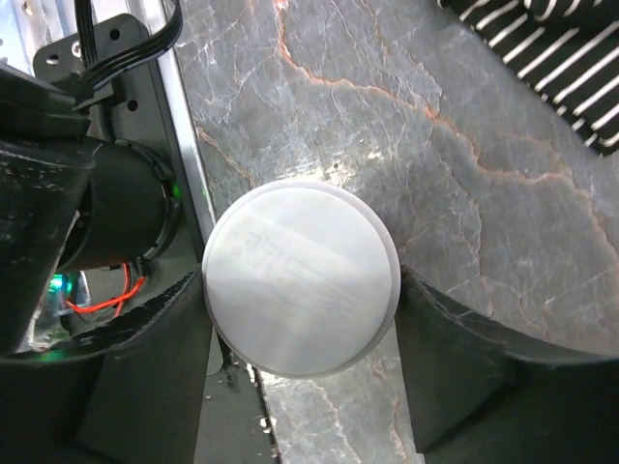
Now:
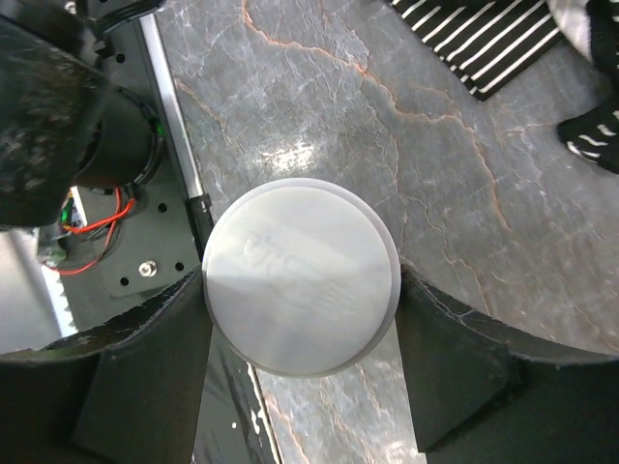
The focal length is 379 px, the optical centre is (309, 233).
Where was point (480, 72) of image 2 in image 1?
[604, 118]
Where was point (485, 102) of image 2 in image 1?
[608, 157]
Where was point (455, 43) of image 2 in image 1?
[565, 79]
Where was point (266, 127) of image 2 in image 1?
hidden
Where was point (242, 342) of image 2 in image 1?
moved
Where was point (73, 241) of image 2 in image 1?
[76, 321]
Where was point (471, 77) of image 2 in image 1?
[590, 124]
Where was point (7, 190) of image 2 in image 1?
moved
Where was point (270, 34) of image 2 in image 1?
[313, 70]
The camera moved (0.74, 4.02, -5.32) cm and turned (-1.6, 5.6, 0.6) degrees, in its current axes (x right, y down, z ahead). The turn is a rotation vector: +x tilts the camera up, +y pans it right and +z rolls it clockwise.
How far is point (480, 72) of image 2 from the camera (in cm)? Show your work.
In image 1: (604, 118)
Lens distortion: small
Without the rotation = (604, 118) rotated by (1.6, -5.6, -0.6) degrees = (550, 112)
Disparity in x = 550 - 480 = 70 px
Pixels from centre = 550 - 309 = 241 px
Depth = (focal length × move right - pixels from centre × move ahead) / disparity = (379 × 0.74 - 241 × (-5.32)) / 70 = (280.46 - (-1282.12)) / 70 = 1562.58 / 70 = 22.3 cm
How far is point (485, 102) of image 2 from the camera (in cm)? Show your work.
In image 1: (608, 157)
Lens distortion: small
Without the rotation = (608, 157) rotated by (1.6, -5.6, -0.6) degrees = (553, 149)
Disparity in x = 553 - 485 = 68 px
Pixels from centre = 553 - 309 = 244 px
Depth = (focal length × move right - pixels from centre × move ahead) / disparity = (379 × 0.74 - 244 × (-5.32)) / 68 = (280.46 - (-1298.08)) / 68 = 1578.54 / 68 = 23.2 cm
